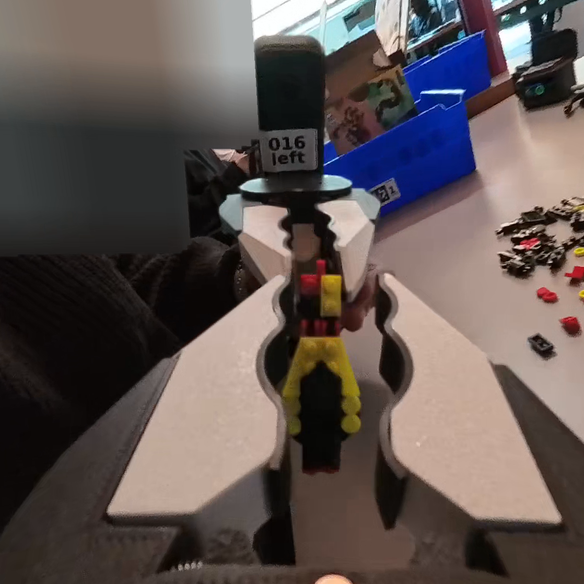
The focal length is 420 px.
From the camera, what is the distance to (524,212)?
0.40 metres

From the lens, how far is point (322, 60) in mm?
254

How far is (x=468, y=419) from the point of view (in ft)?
0.24

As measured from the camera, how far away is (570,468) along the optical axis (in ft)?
0.21

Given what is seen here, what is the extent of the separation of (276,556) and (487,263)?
0.28 metres

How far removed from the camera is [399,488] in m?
0.07

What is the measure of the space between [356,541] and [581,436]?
0.405 ft

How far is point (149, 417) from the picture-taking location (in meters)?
0.08

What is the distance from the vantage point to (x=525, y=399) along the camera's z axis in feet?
0.26

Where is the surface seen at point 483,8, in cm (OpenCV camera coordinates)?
(42.0, -60.6, 89.4)

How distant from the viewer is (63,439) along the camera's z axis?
232 millimetres

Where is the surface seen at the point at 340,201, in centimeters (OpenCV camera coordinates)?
(3.2, -5.2, 24.9)

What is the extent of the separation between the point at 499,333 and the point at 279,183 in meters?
0.18

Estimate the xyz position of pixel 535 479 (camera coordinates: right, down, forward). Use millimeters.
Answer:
(40, 31, 63)

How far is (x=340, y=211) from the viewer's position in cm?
23.3
